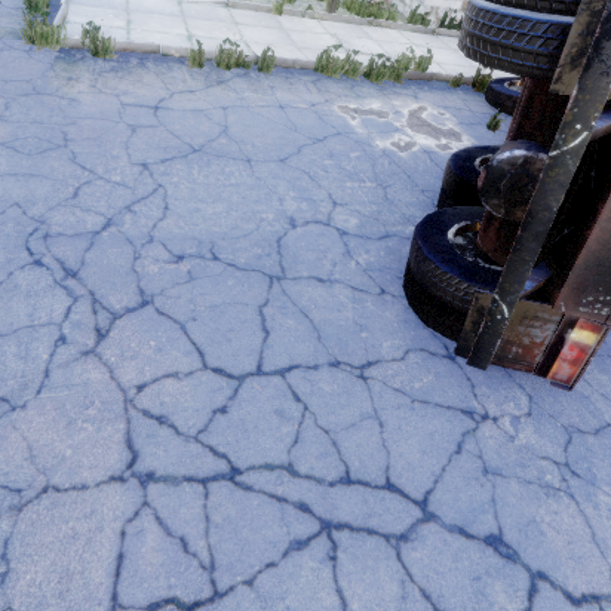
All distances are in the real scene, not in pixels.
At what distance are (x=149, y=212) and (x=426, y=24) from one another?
32.0 ft

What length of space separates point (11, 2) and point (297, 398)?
8.40 meters

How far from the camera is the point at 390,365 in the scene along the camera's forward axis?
3.72m

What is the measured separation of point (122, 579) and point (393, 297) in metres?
2.88

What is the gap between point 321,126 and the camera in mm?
6337

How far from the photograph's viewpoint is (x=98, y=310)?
11.3 ft

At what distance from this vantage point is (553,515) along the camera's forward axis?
3.20 metres

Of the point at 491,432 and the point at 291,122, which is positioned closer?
the point at 491,432

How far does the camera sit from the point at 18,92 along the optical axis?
5302 mm

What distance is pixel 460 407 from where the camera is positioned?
3607 millimetres

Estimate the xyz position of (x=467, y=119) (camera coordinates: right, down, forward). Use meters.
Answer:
(2.61, -3.05, 7.63)

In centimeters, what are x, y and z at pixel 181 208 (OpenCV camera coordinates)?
(-121, -96, 447)

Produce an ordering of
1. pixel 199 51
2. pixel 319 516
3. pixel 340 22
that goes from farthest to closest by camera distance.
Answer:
pixel 340 22 → pixel 199 51 → pixel 319 516

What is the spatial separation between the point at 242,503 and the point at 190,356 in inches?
41.6

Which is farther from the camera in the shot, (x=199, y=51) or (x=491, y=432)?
(x=199, y=51)

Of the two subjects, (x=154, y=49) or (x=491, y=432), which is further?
(x=154, y=49)

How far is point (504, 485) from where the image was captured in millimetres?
3257

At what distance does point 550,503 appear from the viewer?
10.7 feet

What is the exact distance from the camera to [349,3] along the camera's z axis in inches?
426

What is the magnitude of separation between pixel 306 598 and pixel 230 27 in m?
9.11

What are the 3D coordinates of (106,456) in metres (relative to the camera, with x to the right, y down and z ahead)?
(-1.16, 0.86, 2.77)

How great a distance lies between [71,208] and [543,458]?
4266 millimetres

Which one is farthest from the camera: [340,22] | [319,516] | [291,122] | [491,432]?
[340,22]
